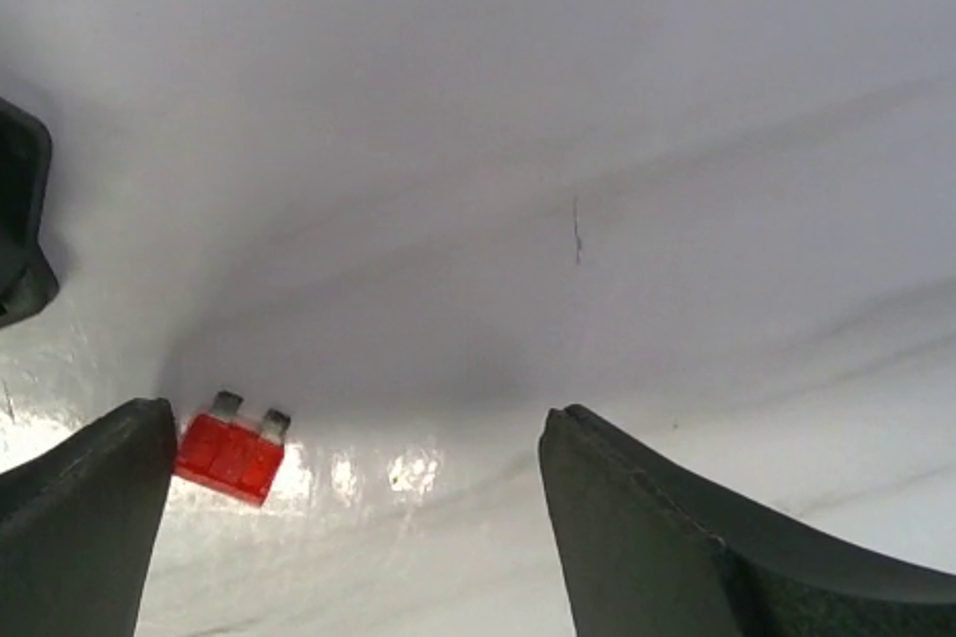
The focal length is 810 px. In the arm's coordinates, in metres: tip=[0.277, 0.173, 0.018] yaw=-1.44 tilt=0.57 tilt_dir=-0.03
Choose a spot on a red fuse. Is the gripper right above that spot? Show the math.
Red fuse: pixel (231, 456)
Going straight down, the gripper lands at: (340, 407)
Error right in the picture ≈ -0.020 m
Error up in the picture ≈ -0.007 m
Picture right, in the arm's axes = (cos(yaw), sin(yaw)) = (cos(-1.44), sin(-1.44)) = (0.130, -0.991)
Picture up, in the arm's axes = (-sin(yaw), cos(yaw)) = (0.991, 0.130)
Move = error right * picture right + error up * picture up = -0.020 * (0.130, -0.991) + (-0.007) * (0.991, 0.130) = (-0.010, 0.019) m
Goal = tip + move = (0.277, 0.173) + (-0.010, 0.019) = (0.267, 0.192) m
Length of the move = sqrt((-0.010)^2 + 0.019^2) = 0.021 m
Lined up (within 0.02 m)? 0.021 >= 0.02, so no
